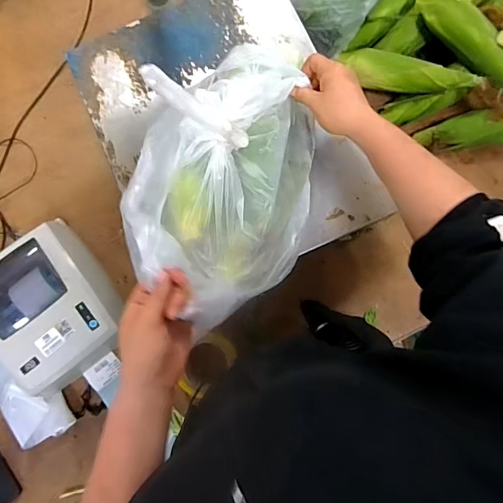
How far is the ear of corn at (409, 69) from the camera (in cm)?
73.5
